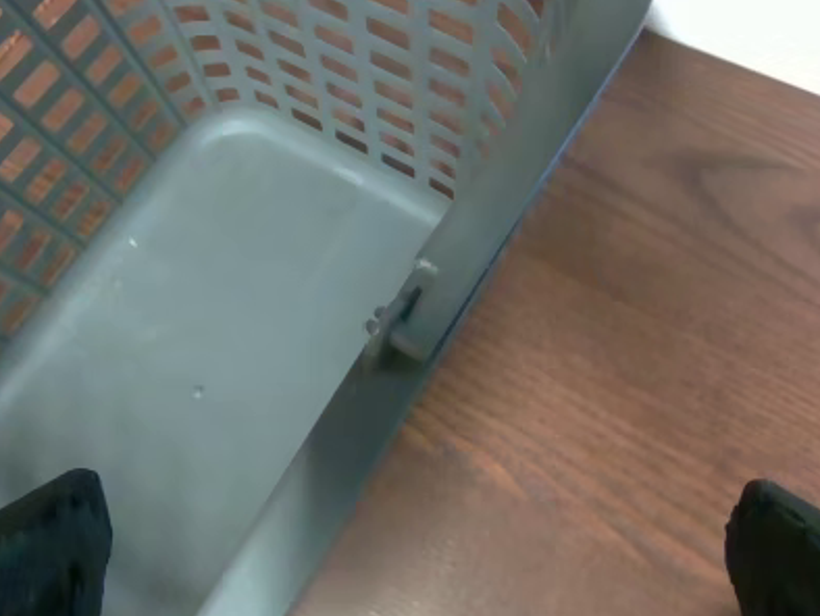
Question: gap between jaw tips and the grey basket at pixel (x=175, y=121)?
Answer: 41.7 centimetres.

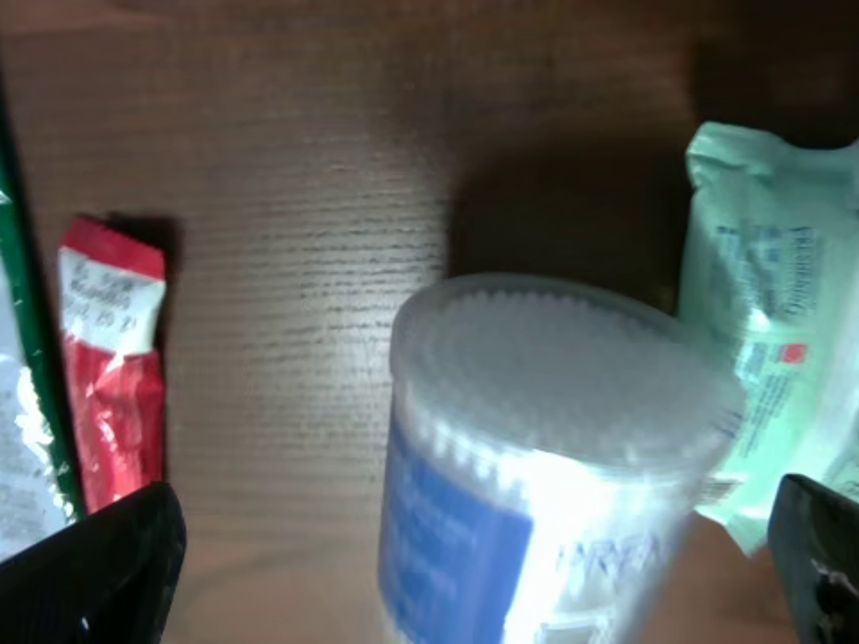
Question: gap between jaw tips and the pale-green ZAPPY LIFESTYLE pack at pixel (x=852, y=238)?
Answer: 10.7 centimetres.

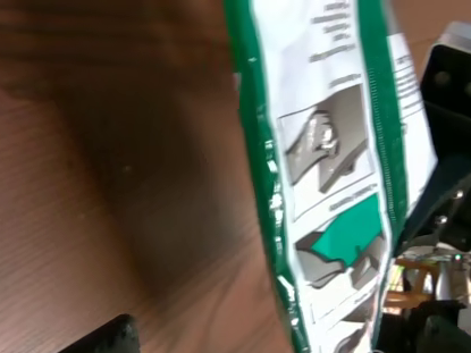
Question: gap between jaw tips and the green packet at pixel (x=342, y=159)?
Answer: 7.2 centimetres.

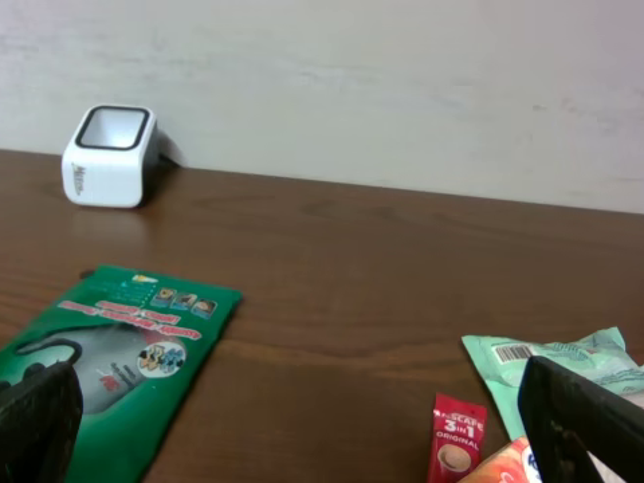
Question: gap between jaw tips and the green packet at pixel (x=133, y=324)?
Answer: 25.8 centimetres.

